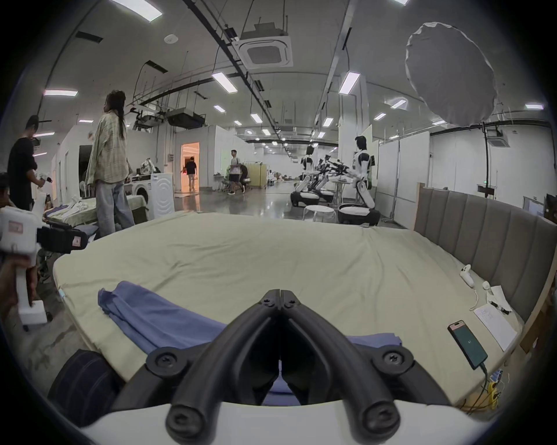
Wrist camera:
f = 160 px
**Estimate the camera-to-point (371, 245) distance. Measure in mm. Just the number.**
749

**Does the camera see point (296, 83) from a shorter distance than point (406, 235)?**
No

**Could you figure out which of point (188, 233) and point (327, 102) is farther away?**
point (327, 102)

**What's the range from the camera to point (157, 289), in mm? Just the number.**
355

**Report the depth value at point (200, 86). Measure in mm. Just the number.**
5298

